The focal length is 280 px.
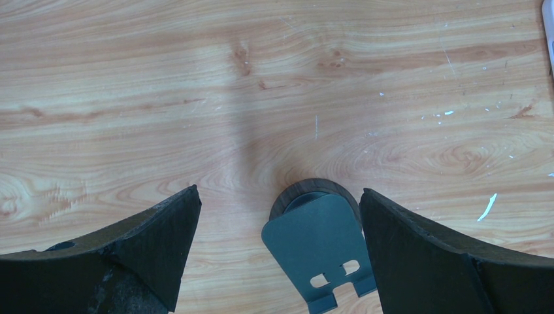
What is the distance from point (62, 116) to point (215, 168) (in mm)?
160

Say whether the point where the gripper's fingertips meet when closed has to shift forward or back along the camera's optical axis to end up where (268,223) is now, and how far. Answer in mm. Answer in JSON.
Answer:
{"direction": "forward", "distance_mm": 49}

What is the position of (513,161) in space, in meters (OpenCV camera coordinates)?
(0.235, 0.002, 0.282)

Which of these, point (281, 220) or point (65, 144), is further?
point (65, 144)

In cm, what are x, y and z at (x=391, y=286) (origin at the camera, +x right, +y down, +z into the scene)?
(4.2, 4.9, 10.8)

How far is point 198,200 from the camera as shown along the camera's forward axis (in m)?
0.145

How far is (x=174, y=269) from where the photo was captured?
4.43 inches

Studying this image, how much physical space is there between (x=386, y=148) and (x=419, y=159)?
0.116 feet

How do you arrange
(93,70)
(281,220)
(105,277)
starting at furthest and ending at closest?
(93,70), (281,220), (105,277)

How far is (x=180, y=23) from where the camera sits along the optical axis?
26.8cm

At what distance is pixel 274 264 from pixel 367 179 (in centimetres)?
13.0

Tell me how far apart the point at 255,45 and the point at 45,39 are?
0.202 meters

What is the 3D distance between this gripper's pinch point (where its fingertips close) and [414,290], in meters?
0.078

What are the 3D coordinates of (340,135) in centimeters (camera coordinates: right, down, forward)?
(5.7, -2.4, 27.9)

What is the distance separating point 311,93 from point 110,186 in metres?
0.222

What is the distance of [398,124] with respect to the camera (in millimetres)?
278

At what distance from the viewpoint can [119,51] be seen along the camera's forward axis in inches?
10.63

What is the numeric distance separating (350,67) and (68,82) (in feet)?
0.902

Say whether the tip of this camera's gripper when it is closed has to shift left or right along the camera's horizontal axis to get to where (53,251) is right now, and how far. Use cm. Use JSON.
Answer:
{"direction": "left", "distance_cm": 5.3}

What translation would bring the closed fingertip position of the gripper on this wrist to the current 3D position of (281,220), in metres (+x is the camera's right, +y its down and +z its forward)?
(0.001, 0.025, 0.049)

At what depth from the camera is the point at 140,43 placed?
26.9cm

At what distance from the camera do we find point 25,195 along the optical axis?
28.3 cm

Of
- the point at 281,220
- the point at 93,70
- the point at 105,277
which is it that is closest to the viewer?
the point at 105,277

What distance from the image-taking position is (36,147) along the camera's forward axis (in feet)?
0.914

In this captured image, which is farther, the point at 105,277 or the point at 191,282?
the point at 191,282

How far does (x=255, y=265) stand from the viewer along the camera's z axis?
292mm

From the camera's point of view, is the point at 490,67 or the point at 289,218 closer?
the point at 289,218
